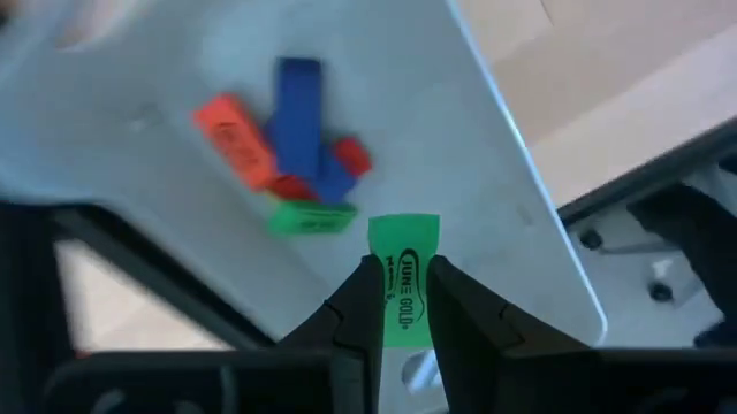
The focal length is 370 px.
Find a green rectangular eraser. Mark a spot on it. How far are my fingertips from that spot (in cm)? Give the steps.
Where the fingertips would meet: pixel (406, 275), depth ≈ 11.0 cm
Green rectangular eraser: pixel (303, 217), depth ≈ 18.9 cm
Ahead = object depth − fingertip depth = 18.9 − 11.0 = 7.9 cm
Right of the fingertips ≈ -4.5 cm
Down from the fingertips ≈ -1.5 cm
Total distance = √(ahead² + right² + down²) = √(7.9² + (-4.5)² + (-1.5)²) = 9.2 cm
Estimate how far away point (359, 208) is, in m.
0.21
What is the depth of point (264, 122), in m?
0.18
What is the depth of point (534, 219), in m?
0.20
